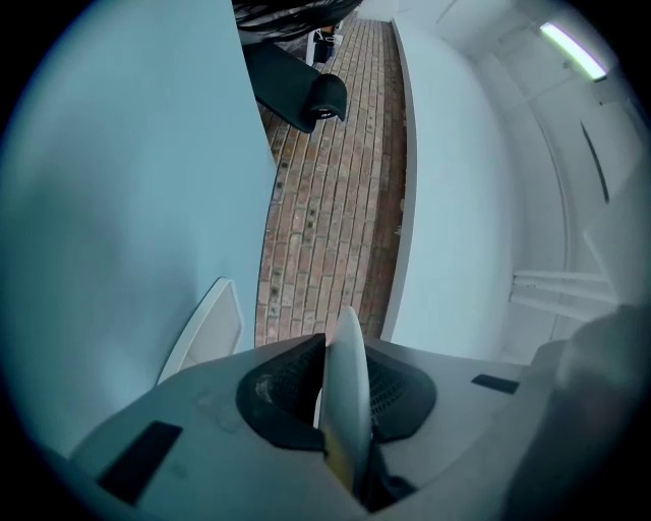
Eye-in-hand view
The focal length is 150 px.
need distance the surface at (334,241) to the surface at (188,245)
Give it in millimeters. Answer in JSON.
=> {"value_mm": 600}
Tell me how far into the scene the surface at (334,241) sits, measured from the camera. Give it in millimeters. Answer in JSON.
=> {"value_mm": 741}
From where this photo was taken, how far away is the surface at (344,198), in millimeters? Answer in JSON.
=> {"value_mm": 735}
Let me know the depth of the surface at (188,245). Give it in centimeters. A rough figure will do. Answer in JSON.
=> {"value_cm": 21}
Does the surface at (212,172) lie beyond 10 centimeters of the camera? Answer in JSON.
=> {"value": true}
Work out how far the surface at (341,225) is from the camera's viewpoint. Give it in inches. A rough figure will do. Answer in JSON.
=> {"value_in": 29}
